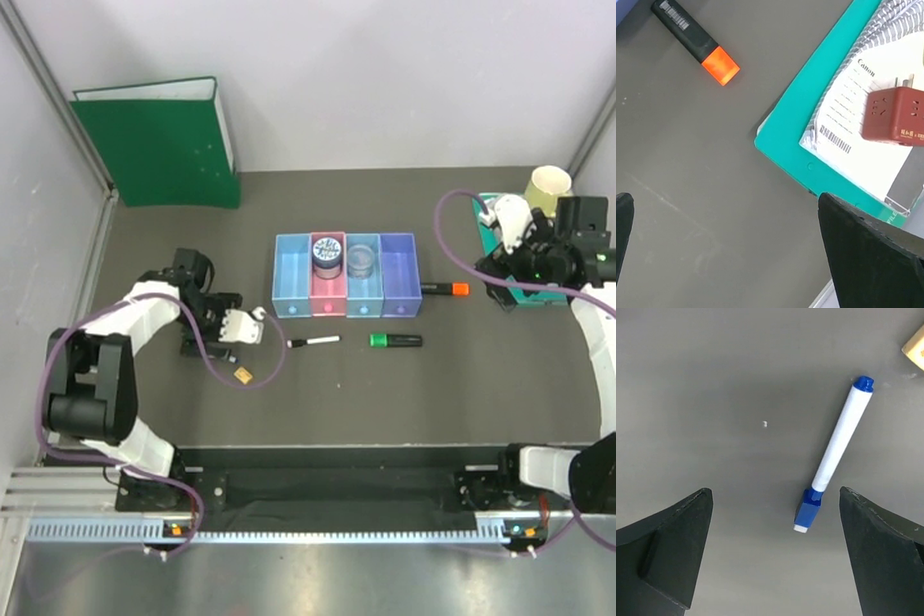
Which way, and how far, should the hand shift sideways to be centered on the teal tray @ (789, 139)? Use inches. 2.7 in to the right
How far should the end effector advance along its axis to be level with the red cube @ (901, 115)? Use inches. around 6.2 in
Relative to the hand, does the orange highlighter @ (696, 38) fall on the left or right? left
